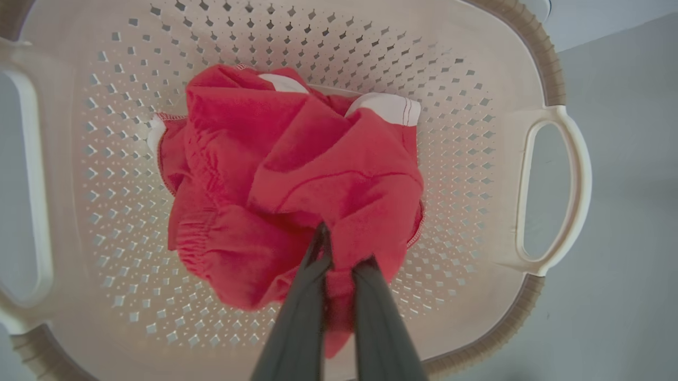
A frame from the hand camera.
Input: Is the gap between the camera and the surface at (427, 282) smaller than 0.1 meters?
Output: No.
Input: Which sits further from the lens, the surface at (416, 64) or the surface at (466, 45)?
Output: surface at (416, 64)
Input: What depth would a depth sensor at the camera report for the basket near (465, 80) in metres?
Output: 0.195
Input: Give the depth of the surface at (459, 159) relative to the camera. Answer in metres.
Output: 0.222
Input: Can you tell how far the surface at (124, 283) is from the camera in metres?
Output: 0.161
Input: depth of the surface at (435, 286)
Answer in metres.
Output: 0.216
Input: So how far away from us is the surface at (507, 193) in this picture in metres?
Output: 0.191
